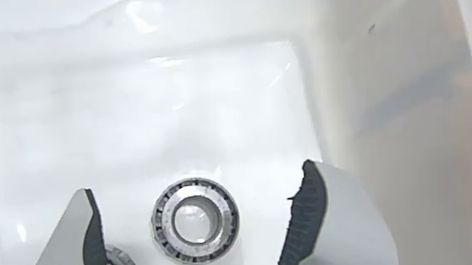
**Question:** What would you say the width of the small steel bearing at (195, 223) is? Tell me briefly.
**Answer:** The small steel bearing at (195, 223) measures 0.037 m across.

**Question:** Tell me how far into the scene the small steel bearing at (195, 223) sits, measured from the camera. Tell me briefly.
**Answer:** The small steel bearing at (195, 223) sits 0.187 m from the camera.

